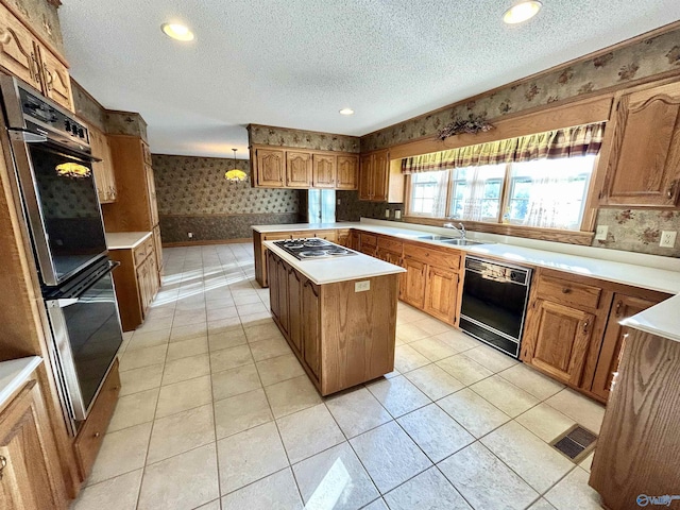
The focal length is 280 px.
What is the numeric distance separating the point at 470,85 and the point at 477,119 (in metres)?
0.40

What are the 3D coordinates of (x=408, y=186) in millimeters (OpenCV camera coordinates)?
(1061, -1061, 4281)

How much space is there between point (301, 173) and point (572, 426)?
4.20 m

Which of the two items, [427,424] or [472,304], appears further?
[472,304]

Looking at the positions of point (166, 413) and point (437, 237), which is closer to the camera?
point (166, 413)

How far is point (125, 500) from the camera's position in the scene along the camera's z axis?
1.27m

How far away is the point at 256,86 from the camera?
2600 millimetres

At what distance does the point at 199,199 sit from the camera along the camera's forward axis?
24.5 feet

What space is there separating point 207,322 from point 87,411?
68.7 inches

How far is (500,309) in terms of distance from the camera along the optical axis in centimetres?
245

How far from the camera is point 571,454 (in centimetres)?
152

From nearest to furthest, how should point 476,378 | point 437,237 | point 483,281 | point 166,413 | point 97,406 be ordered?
point 97,406 → point 166,413 → point 476,378 → point 483,281 → point 437,237

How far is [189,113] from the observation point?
11.3 ft

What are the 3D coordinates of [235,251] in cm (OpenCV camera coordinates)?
(-262, -9, 691)

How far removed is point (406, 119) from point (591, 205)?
8.10ft

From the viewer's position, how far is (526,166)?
2791 mm

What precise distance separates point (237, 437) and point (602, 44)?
3.45m

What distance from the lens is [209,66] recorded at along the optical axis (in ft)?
7.20

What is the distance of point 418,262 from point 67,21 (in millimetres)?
3376

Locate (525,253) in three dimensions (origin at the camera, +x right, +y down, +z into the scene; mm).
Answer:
(1671, -14, 2492)

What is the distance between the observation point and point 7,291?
3.34ft

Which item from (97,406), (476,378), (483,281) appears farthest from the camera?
(483,281)

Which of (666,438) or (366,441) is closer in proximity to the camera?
(666,438)
